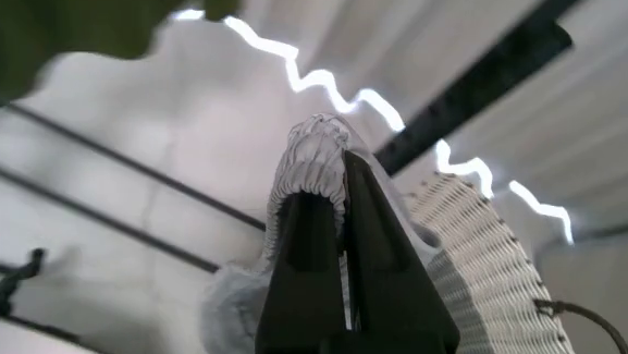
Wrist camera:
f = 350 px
Operator: Range to the surface at (539,324)?
Options: 55.3 cm | 100.7 cm
Robot: 55.3 cm
Operator: Compute the depth of the surface at (600,251) in camera coordinates.
Options: 76.0 cm | 115.9 cm
Robot: 115.9 cm
Operator: Can you estimate how far the surface at (468,313) is from the surface at (258,174)?
Options: 32.2 cm | 58.2 cm | 104.9 cm
Robot: 58.2 cm
